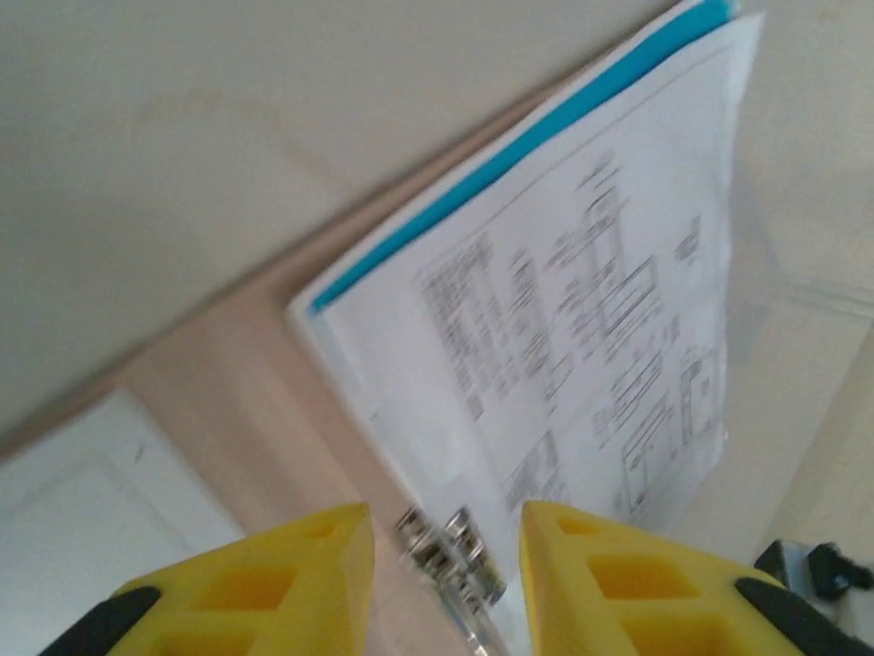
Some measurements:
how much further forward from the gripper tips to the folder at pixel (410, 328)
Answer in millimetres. 73 millimeters.
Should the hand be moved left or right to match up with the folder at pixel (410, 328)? Left.
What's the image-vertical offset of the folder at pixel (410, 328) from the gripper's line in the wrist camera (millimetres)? Up: 3 millimeters.
